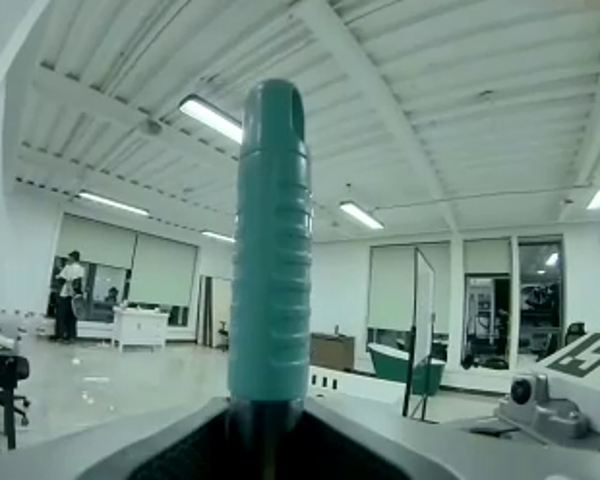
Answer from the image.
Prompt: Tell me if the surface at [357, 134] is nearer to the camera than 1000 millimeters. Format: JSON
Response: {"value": false}

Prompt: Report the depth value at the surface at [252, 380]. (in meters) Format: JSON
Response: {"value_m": 0.077}

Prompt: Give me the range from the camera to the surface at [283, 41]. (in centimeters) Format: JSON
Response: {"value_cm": 179.3}

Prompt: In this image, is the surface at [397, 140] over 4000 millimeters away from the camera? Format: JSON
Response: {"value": false}

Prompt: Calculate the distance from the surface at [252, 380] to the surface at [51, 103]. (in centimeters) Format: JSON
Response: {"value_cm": 354.7}

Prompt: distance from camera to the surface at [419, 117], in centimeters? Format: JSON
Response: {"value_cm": 245.8}

